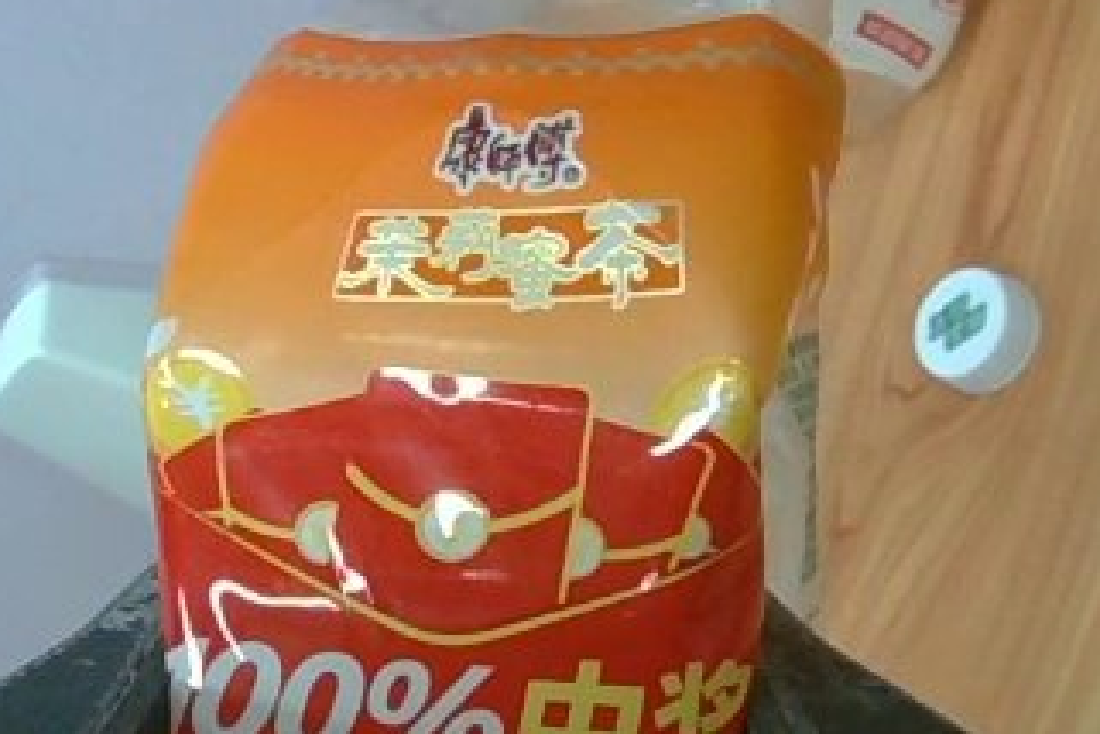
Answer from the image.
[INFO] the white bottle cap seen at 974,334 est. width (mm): 30
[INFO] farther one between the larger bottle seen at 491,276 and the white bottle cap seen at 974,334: white bottle cap
